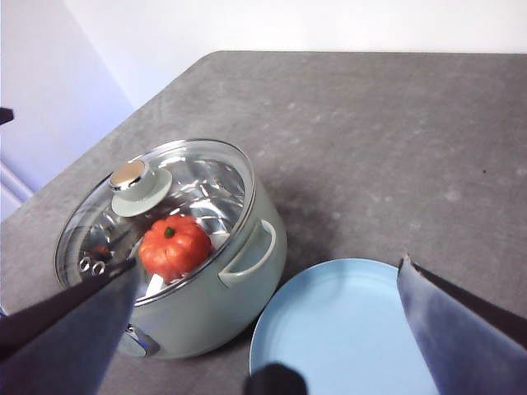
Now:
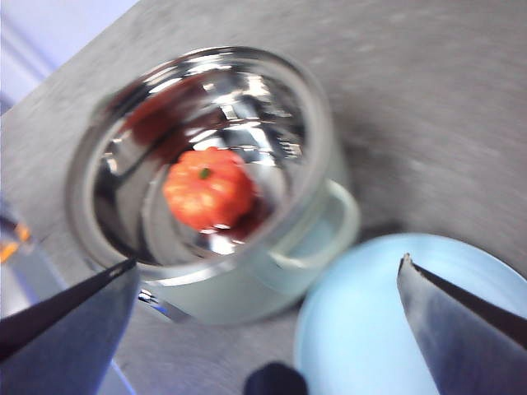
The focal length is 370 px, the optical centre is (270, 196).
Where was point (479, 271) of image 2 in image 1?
[385, 280]
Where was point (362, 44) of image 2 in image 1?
[292, 138]
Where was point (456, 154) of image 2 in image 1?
[363, 204]
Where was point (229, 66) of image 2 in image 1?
[188, 157]
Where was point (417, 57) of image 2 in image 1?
[331, 142]
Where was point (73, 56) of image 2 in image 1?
[61, 173]
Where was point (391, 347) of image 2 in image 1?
[328, 353]
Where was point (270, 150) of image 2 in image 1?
[223, 217]
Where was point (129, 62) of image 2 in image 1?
[110, 171]
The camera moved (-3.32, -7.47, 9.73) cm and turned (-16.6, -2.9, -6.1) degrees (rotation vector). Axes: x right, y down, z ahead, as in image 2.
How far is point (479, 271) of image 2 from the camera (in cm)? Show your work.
Same point in image 1: (385, 280)
Lens distortion: small
Without the rotation = (385, 280) rotated by (16.6, 2.9, 6.1) degrees = (399, 185)
Disparity in y = 185 - 271 = -86 px
Pixels from centre = 185 - 196 = -11 px
Depth = (focal length * move down - pixels from centre * move ahead) / disparity = (370 * (-7.47) - (-11) * 9.73) / (-86) = (-2763.9 - (-107.03)) / (-86) = -2656.87 / (-86) = 30.9 cm
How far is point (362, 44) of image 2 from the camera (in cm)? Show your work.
Same point in image 1: (292, 138)
Lens distortion: small
Without the rotation = (292, 138) rotated by (16.6, 2.9, 6.1) degrees = (327, 23)
Disparity in x = 327 - 362 = -35 px
Pixels from centre = 327 - 270 = 57 px
Depth = (focal length * move right - pixels from centre * move ahead) / disparity = (370 * (-3.32) - 57 * 9.73) / (-35) = (-1228.4 - 554.61) / (-35) = -1783.01 / (-35) = 50.9 cm
